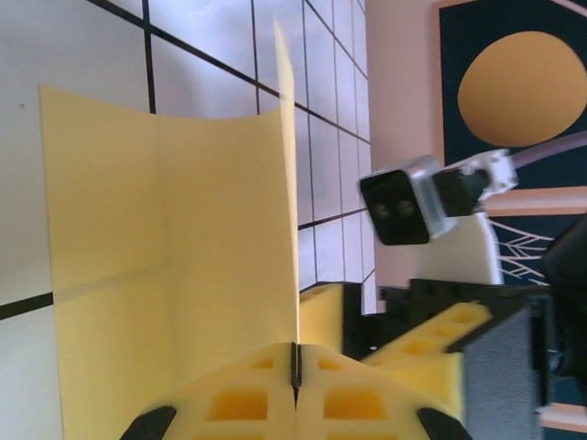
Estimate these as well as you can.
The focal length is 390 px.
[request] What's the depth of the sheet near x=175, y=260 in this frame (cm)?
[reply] 17.3 centimeters
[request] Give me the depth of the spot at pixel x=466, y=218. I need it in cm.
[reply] 19.1 centimeters
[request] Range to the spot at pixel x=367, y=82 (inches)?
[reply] 23.9 inches
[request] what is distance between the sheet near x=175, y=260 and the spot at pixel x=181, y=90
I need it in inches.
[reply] 3.1 inches
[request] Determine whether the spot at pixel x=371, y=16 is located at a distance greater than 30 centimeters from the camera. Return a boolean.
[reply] True
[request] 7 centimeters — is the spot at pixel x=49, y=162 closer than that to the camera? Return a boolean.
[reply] False
